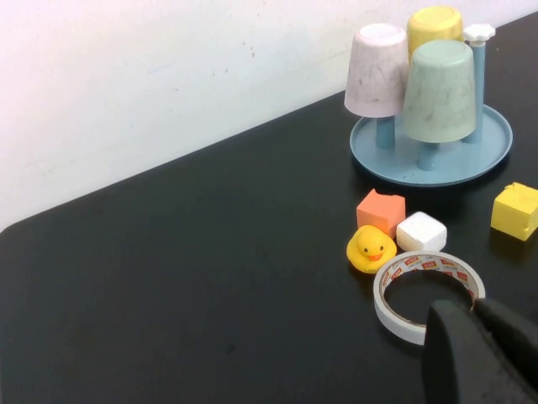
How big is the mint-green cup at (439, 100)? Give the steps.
True size ≈ 10.4 cm
Opposite edges: (439, 39), (439, 142)
Apparent size = 142 - 39 = 103 px
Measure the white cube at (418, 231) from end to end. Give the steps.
True size ≈ 4.7 cm
Opposite edges: (397, 231), (446, 231)
Apparent size = 446 - 397 = 49 px
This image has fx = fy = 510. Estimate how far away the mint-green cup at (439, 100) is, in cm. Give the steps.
Depth = focal length · true size / apparent size = 510 · 10.4 / 103 = 51.5 cm
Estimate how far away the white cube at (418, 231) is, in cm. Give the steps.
Depth = focal length · true size / apparent size = 510 · 4.7 / 49 = 48.9 cm
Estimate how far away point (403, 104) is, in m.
0.566
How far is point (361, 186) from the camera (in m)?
0.619
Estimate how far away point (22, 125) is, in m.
0.621
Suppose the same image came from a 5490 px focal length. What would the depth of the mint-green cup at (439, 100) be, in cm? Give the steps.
Depth = focal length · true size / apparent size = 5490 · 10.4 / 103 = 554.3 cm
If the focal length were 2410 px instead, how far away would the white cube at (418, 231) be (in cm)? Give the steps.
Depth = focal length · true size / apparent size = 2410 · 4.7 / 49 = 231.2 cm
